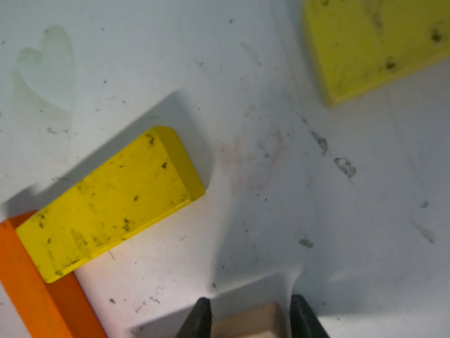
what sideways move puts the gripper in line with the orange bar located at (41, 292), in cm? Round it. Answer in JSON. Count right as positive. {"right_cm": -10}
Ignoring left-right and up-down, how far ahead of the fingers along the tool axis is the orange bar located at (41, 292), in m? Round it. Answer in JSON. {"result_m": 0.01}
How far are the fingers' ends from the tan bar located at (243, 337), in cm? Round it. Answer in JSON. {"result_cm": 1}
